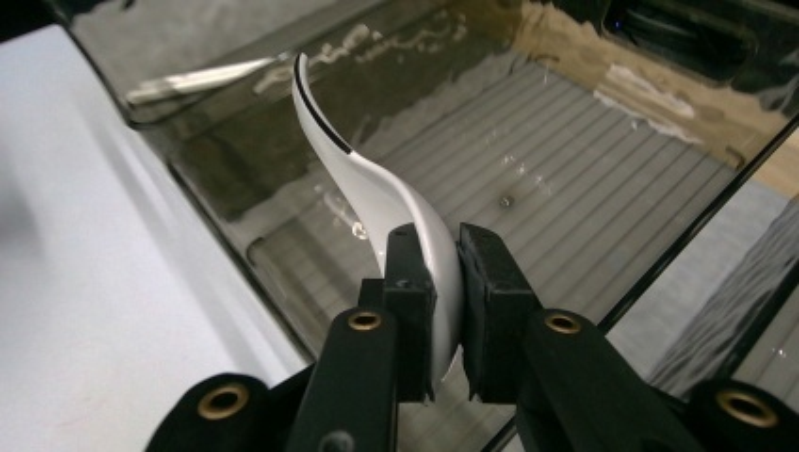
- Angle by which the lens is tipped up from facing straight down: 34 degrees
